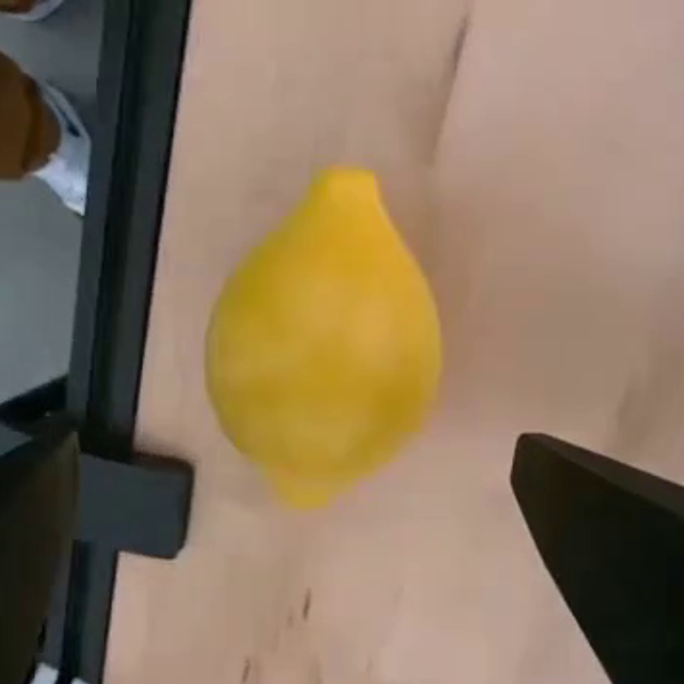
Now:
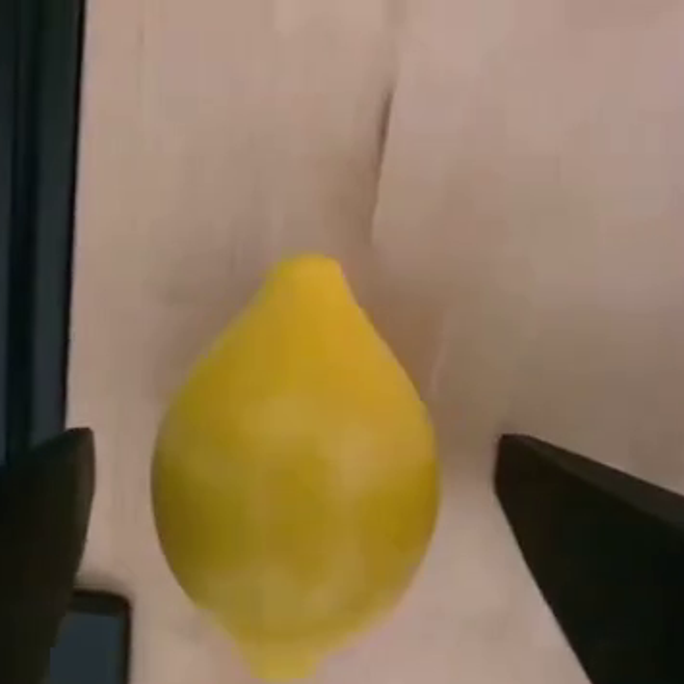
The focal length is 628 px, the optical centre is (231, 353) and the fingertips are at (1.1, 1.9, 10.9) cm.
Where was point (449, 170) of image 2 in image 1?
[509, 98]
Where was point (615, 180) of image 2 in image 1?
[650, 115]
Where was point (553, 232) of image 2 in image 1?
[593, 158]
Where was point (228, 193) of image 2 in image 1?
[314, 111]
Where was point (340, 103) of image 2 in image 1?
[419, 34]
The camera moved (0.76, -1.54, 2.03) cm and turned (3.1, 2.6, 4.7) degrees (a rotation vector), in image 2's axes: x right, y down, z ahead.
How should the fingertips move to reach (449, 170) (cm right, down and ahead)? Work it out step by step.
Match in image 1: (509, 98)
Lens distortion: small
With the camera's turn undone = (509, 98) rotated by (-3.1, -2.6, -4.7) degrees = (451, 121)
Parallax in y = 121 − 170 = -49 px
Pixels from centre = 121 − 353 = -232 px
Depth = (focal length × move down − pixels from centre × move ahead) / parallax = (628 × (-1.54) − (-232) × 2.03) / (-49) = (-967.12 − (-470.96)) / (-49) = -496.16 / (-49) = 10.1 cm
Right of the camera = (x − centre x) × depth / focal length = (449 − 231) × 10.1 / 628 = 3.5 cm
Down from the camera = (y − centre y) × depth / focal length = (170 − 353) × 10.1 / 628 = -2.9 cm
Offset = (right, down, depth) − fingertips = (3.5, -2.9, 10.1) − (1.1, 1.9, 10.9) = (2.4, -4.8, -0.8) cm
Would the fingertips close on that exact spot? no
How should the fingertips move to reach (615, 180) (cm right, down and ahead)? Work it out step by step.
Match in image 1: (650, 115)
Lens distortion: small
With the camera's turn undone = (650, 115) rotated by (-3.1, -2.6, -4.7) degrees = (584, 128)
Parallax in y = 128 − 180 = -52 px
Pixels from centre = 128 − 353 = -225 px
Depth = (focal length × move down − pixels from centre × move ahead) / parallax = (628 × (-1.54) − (-225) × 2.03) / (-52) = (-967.12 − (-456.75)) / (-52) = -510.37 / (-52) = 9.8 cm
Right of the camera = (x − centre x) × depth / focal length = (615 − 231) × 9.8 / 628 = 6.0 cm
Down from the camera = (y − centre y) × depth / focal length = (180 − 353) × 9.8 / 628 = -2.7 cm
Offset = (right, down, depth) − fingertips = (6.0, -2.7, 9.8) − (1.1, 1.9, 10.9) = (4.9, -4.6, -1.1) cm
Would the fingertips close on that exact spot? no
